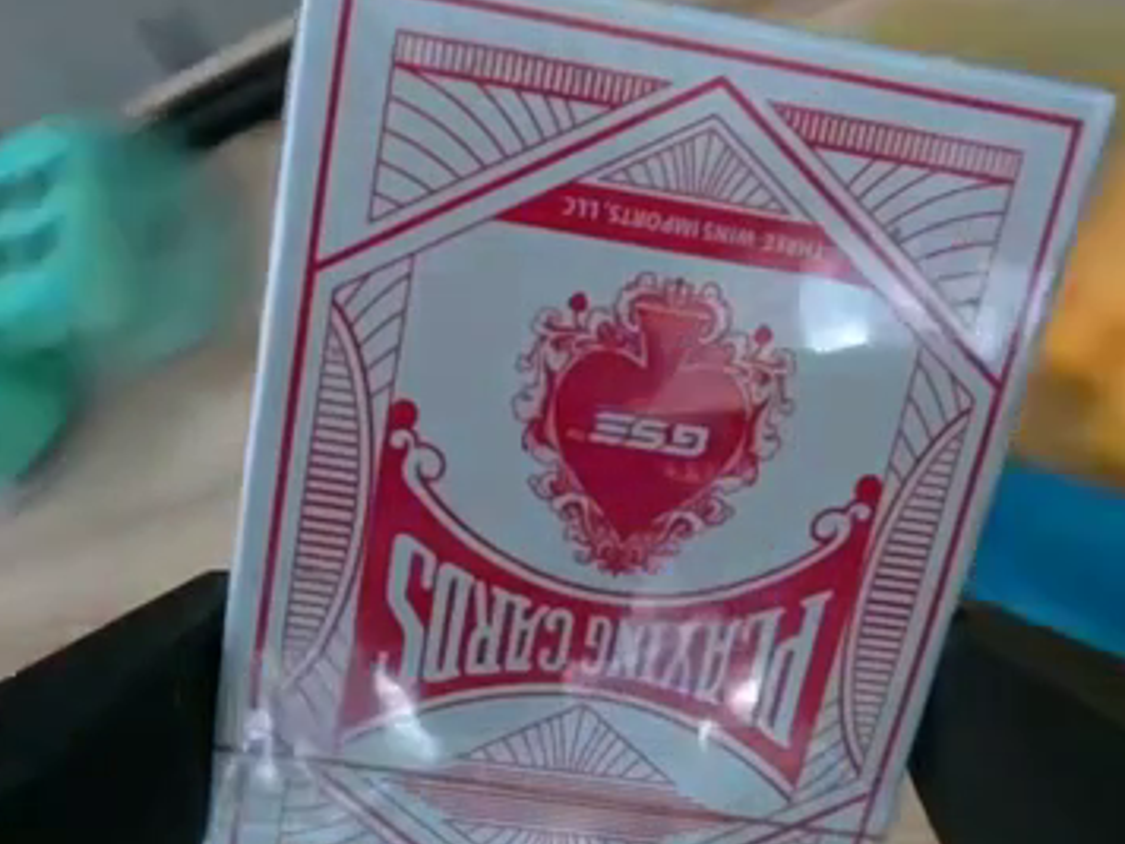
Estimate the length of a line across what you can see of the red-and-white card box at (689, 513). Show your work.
Actual span ≈ 6.5 cm
Edge pixels: (255, 437), (964, 562)
Span in the image = sqrt((964 - 255)^2 + (562 - 437)^2) = 720 px
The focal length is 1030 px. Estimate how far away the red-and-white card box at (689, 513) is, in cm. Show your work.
Distance from the camera = focal length * actual span / span in the image = 1030 * 6.5 / 720 = 9.3 cm
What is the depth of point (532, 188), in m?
0.088
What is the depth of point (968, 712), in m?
0.089
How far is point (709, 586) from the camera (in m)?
0.094
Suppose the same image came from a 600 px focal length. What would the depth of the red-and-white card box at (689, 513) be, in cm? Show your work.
Distance from the camera = focal length * actual span / span in the image = 600 * 6.5 / 720 = 5.4 cm
